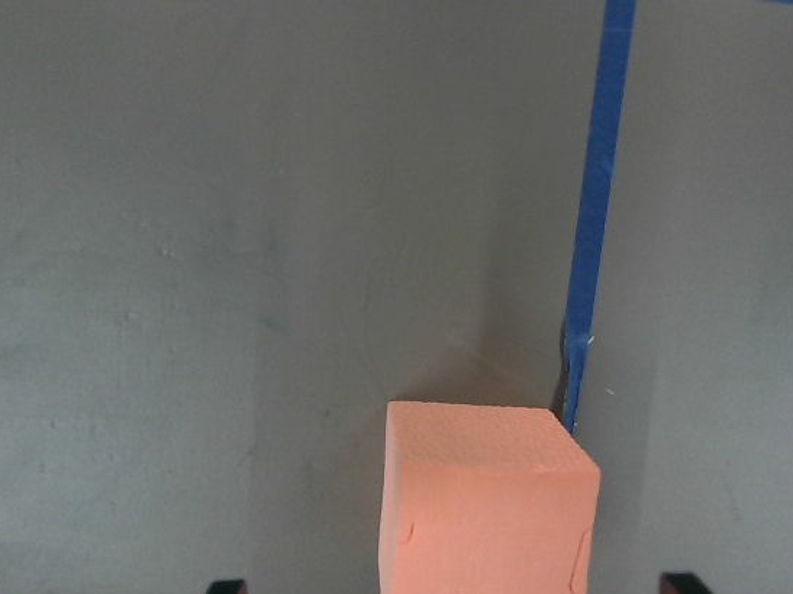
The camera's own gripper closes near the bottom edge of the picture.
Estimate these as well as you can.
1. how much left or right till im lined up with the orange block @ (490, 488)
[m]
0.014 metres right.
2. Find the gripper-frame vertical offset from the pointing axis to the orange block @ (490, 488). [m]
0.015 metres up.
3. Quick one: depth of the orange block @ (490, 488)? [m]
0.190 metres.
